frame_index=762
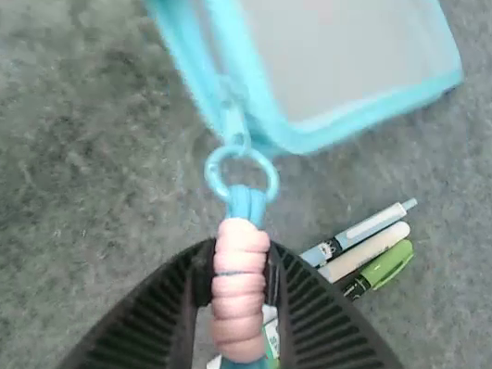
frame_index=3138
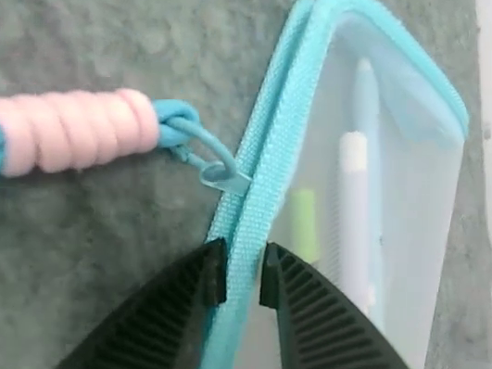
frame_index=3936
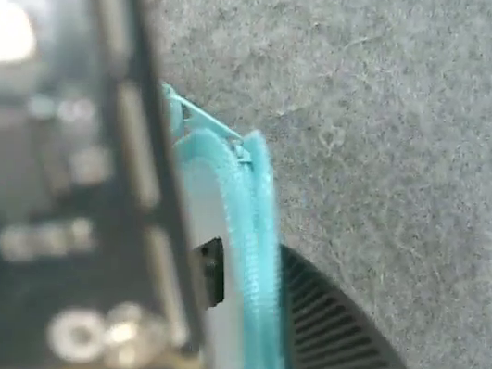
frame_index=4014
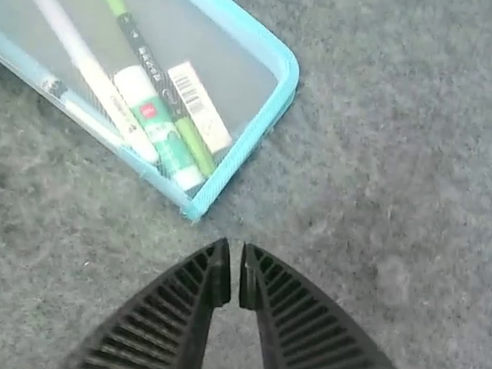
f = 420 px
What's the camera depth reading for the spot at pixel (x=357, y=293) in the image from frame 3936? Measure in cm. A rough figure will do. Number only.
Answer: 23
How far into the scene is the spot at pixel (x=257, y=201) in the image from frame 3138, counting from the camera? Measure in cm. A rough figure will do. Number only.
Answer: 13
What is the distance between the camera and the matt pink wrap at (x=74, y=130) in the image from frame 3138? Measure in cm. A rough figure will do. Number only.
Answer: 9
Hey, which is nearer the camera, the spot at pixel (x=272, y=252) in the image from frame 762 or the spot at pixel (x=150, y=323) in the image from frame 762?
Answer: spot at pixel (x=150, y=323) in the image from frame 762
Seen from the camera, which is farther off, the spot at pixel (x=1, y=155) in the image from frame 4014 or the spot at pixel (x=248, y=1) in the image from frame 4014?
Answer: spot at pixel (x=248, y=1) in the image from frame 4014
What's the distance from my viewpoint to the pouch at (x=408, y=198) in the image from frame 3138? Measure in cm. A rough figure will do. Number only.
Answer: 21
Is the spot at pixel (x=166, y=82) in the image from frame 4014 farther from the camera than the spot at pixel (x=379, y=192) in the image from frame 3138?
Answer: Yep
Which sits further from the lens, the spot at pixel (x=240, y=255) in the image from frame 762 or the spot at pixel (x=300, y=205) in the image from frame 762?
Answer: spot at pixel (x=300, y=205) in the image from frame 762
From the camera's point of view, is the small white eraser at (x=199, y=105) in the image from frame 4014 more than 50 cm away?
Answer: Nope
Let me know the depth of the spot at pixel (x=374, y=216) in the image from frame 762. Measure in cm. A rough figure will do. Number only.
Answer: 27
